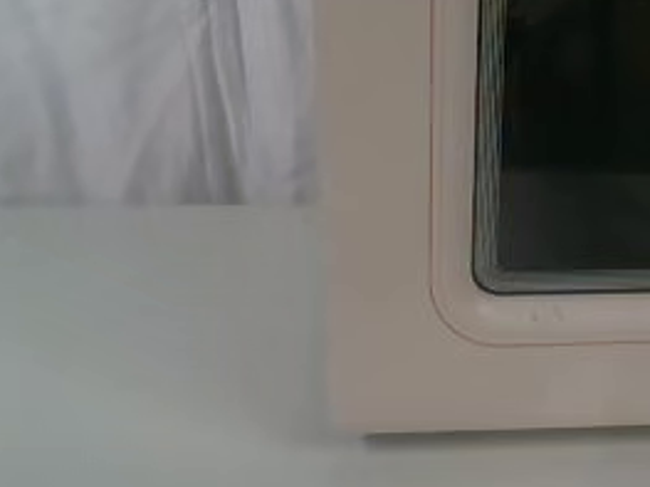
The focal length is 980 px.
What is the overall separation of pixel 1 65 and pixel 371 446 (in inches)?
16.44

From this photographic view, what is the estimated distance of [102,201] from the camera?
719 millimetres

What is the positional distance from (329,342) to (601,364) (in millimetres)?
102

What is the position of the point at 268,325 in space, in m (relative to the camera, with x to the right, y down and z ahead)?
(-0.026, 0.040, 0.502)

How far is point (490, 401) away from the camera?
1.221 ft

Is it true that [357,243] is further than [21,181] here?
No

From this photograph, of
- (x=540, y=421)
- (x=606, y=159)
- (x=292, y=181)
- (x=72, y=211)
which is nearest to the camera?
(x=606, y=159)

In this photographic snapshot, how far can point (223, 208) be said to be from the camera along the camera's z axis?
64.2 cm

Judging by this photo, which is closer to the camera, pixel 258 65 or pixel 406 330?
pixel 406 330

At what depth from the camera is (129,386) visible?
0.460m

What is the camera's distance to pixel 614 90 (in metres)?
0.322

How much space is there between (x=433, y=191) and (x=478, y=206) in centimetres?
1.8

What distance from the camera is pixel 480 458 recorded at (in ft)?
1.273

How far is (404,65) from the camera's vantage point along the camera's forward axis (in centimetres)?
31.6

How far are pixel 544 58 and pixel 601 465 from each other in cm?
16.5

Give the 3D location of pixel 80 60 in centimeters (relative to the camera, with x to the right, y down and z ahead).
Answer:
(-16.0, -12.2, 68.5)

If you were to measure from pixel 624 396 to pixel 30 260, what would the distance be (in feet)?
1.161

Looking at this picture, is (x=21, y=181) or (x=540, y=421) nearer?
(x=540, y=421)

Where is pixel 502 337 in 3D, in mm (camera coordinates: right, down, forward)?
(66, 35, 359)

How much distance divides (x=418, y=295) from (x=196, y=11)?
0.378 meters

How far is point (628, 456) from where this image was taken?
37.9 centimetres

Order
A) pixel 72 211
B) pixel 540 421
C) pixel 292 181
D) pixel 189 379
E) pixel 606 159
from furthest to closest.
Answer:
pixel 292 181, pixel 72 211, pixel 189 379, pixel 540 421, pixel 606 159

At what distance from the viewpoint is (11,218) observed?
643 millimetres
